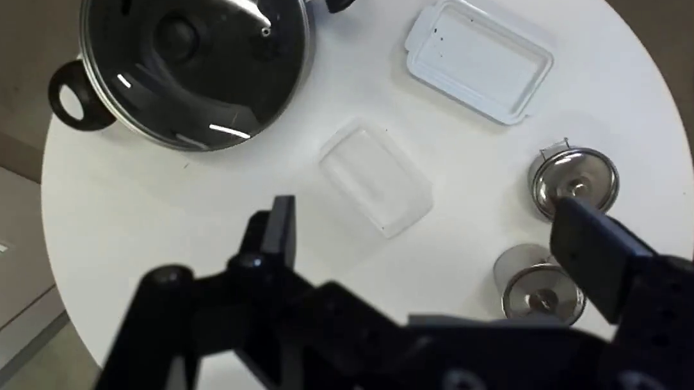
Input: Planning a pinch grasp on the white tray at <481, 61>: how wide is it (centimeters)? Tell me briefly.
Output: The white tray at <481, 61> has a width of 10.5 centimeters.
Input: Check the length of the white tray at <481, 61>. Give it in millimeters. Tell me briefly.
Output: From one end to the other, the white tray at <481, 61> is roughly 171 millimeters.
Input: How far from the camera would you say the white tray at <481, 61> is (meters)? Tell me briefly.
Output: Along the camera's viewing axis, the white tray at <481, 61> is 0.575 meters out.
